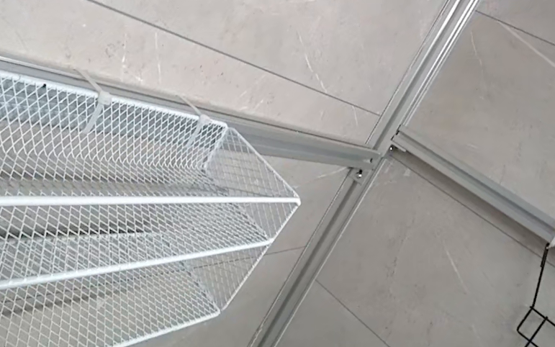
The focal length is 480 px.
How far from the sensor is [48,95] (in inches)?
11.66

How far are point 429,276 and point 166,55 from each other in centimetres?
57.6

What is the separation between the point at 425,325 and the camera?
797mm

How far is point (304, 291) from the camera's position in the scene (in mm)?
907

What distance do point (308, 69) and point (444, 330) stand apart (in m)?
0.462

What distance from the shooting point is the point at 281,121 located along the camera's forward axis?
587 millimetres

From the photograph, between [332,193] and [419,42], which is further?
[332,193]

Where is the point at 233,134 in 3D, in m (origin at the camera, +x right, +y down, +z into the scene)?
(-0.042, -0.036, 0.449)

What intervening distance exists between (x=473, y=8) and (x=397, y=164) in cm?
25.7

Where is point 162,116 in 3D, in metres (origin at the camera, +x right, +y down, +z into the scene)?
(-0.092, -0.043, 0.377)

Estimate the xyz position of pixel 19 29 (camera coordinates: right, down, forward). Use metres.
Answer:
(-0.163, -0.086, 0.292)

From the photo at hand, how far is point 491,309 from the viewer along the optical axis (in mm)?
747

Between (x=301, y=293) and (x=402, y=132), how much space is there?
0.329m

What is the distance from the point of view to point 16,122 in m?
0.298

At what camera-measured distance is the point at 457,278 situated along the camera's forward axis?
77.2cm

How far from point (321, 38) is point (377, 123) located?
0.293 meters

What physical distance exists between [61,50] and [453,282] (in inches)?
26.04

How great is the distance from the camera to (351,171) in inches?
32.69

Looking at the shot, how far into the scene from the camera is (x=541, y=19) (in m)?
0.724
